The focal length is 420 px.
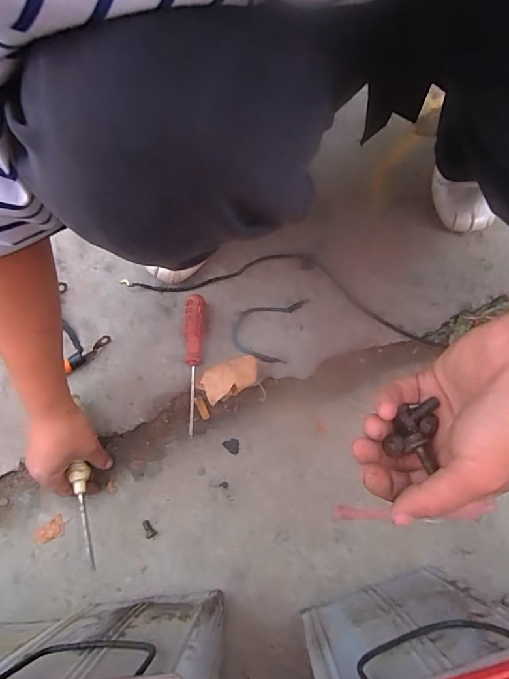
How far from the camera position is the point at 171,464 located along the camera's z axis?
53.1 cm

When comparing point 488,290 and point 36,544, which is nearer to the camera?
point 36,544

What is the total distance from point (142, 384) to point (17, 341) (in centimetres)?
19.0

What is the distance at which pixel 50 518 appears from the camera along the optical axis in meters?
0.516

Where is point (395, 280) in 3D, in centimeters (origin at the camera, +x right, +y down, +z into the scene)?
(19.6, -8.2, 57.5)

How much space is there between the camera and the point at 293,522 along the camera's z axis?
1.660 feet

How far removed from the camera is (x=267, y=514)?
1.674ft

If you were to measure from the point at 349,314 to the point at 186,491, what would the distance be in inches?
12.34

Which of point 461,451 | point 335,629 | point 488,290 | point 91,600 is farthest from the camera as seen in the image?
point 488,290

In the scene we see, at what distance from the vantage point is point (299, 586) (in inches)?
18.96

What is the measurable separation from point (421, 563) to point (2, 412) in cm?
55.4

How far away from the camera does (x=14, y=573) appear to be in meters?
0.496

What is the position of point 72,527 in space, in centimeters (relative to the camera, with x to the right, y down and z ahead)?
(-22.5, 23.3, 51.3)

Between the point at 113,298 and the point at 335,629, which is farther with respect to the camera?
the point at 113,298

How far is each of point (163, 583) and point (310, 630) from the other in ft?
0.595

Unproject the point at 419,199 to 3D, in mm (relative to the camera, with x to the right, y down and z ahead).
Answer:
(240, -204, 605)

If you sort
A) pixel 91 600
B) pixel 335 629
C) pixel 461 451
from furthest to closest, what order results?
pixel 91 600 > pixel 335 629 > pixel 461 451

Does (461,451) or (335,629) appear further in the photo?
(335,629)

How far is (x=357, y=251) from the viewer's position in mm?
586

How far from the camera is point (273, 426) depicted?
21.38 inches

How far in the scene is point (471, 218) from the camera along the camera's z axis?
0.566 m

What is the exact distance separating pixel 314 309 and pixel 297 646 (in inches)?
15.76

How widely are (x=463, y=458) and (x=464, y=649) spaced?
182 millimetres
